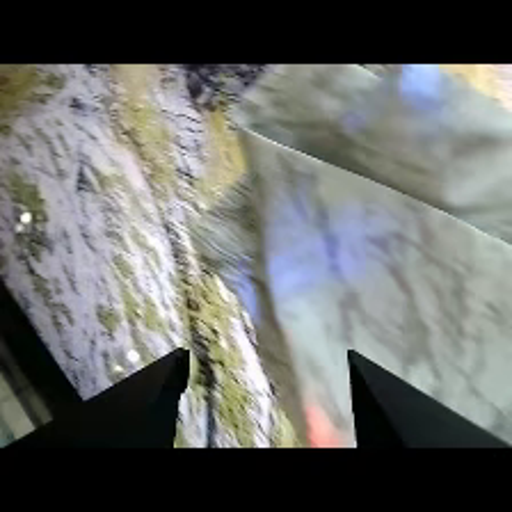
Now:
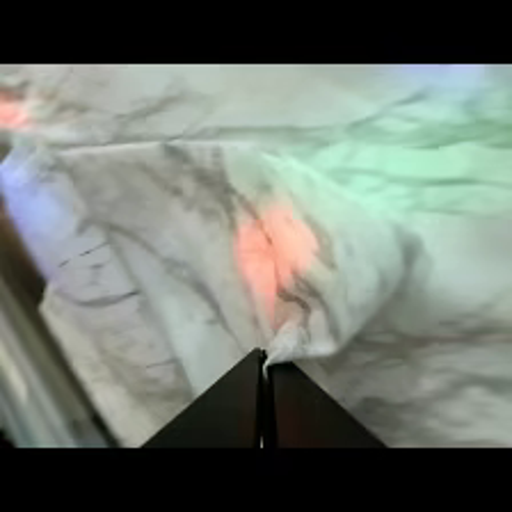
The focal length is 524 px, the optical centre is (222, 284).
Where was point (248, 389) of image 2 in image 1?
on the gripper
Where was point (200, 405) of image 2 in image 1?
on the gripper
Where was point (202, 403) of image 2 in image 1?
on the gripper
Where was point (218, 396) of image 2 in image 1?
on the gripper
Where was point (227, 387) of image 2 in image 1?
on the gripper
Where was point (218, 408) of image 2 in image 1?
on the gripper
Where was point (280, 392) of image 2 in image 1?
on the gripper
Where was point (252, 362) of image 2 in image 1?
on the gripper
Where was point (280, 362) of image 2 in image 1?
on the gripper
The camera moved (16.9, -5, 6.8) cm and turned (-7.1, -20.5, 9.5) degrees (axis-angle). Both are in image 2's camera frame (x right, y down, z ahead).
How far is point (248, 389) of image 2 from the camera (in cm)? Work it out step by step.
Match in image 1: it moves with the camera, so can't triangulate
Estimated depth ≈ 13.2 cm
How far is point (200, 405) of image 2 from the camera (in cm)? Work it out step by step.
Match in image 1: it moves with the camera, so can't triangulate
Estimated depth ≈ 12.2 cm
